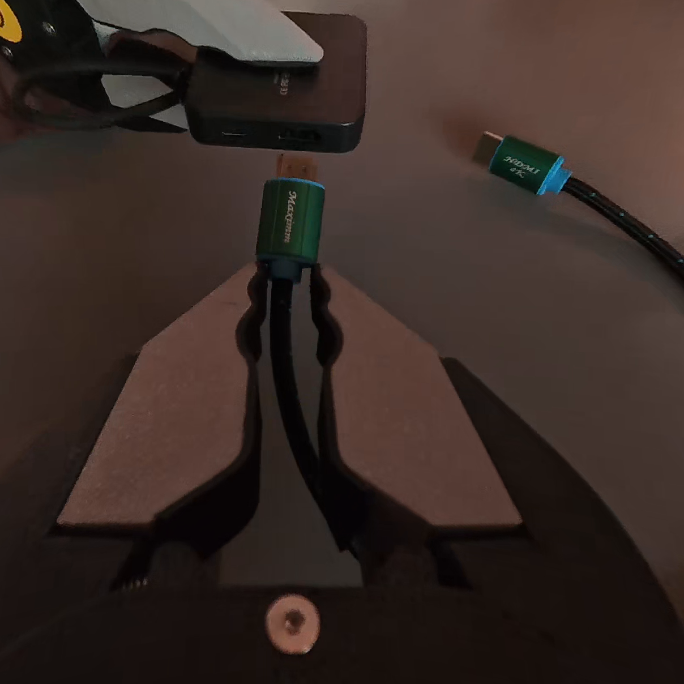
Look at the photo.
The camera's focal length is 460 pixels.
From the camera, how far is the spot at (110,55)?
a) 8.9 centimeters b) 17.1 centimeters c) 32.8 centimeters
b
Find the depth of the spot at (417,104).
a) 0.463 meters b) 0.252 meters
b
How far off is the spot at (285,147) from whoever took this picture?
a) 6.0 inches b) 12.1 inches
a
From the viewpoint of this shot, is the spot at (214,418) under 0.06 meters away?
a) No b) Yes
a
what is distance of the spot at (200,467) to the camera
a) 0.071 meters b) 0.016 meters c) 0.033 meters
a
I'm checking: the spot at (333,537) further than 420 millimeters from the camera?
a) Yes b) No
b
